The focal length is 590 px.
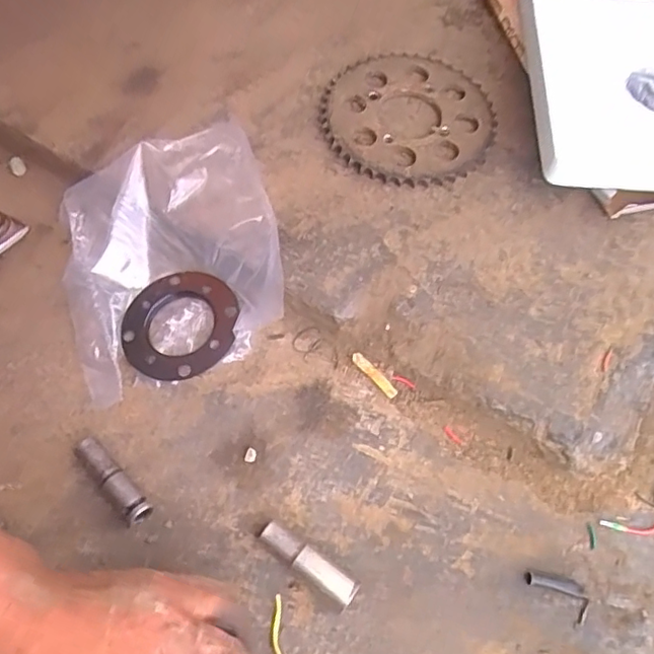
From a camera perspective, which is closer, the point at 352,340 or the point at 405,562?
the point at 405,562

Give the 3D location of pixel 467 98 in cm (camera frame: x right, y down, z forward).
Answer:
(14.1, -22.9, 60.3)

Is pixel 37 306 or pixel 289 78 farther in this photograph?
pixel 289 78

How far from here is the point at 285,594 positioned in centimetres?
41.7

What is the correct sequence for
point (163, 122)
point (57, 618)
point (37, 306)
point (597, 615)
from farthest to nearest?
point (163, 122) → point (37, 306) → point (597, 615) → point (57, 618)

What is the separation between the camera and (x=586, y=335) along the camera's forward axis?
490 millimetres

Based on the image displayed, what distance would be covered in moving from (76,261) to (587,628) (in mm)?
499

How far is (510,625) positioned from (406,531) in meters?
0.09

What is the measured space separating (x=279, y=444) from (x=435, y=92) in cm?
37.9

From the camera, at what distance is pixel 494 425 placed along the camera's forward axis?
47.1cm

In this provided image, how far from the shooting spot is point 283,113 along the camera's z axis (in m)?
0.59

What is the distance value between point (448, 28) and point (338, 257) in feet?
1.08

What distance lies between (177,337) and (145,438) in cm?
9.0

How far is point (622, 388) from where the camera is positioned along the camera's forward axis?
1.547 feet

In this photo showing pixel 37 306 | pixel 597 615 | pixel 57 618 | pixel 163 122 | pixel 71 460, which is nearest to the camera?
pixel 57 618

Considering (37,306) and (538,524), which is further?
(37,306)

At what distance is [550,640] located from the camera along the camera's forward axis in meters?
0.41

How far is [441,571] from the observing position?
42.9 centimetres

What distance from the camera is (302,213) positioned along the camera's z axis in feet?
1.74

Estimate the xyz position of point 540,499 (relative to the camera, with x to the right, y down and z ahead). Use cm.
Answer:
(16.5, 13.3, 45.7)

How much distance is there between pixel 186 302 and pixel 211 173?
117mm

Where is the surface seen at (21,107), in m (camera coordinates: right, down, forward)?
(-0.303, -0.217, 0.582)

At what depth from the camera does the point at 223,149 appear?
525mm
